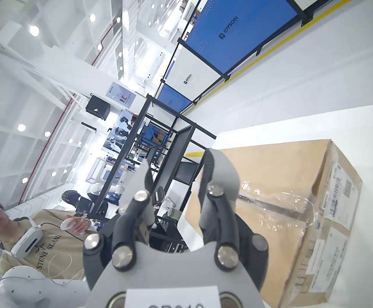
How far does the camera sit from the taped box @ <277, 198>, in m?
0.199 m, roughly.
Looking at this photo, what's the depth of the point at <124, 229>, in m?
Somewhere near 0.062 m.
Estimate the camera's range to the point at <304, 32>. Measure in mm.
Estimated at 1508 mm.
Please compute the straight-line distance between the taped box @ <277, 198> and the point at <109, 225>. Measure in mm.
About 211 mm, straight-line.
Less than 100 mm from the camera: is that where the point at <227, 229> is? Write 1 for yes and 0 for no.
1
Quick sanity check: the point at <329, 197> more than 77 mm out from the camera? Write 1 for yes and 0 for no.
1
